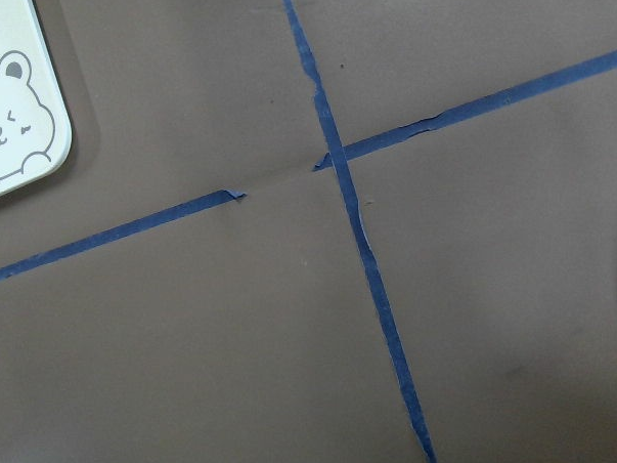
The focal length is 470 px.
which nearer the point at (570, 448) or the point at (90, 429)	The point at (570, 448)
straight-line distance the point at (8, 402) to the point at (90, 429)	3.3 inches
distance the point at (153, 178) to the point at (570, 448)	13.5 inches
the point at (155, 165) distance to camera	14.2 inches
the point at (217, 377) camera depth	14.2 inches
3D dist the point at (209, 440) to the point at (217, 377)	2.0 inches
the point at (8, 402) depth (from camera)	16.1 inches
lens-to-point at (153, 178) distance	14.3 inches
